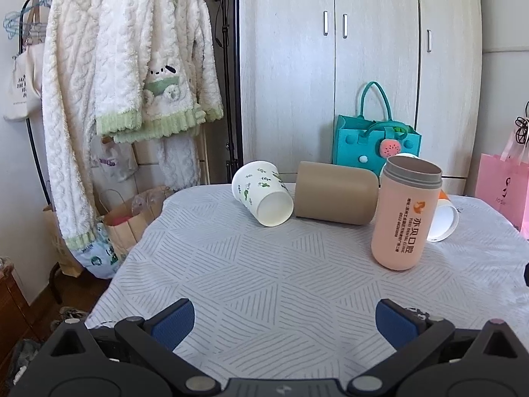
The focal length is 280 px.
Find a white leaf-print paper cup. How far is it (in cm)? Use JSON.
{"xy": [262, 192], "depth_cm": 34.3}
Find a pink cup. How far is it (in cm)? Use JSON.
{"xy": [406, 213], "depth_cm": 24.5}
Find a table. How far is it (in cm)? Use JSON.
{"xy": [278, 274], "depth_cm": 28.2}
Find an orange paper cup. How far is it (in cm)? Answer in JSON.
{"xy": [444, 223], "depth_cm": 32.2}
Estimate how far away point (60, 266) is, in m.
1.044
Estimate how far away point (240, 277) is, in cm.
27.9
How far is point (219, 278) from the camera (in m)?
0.275
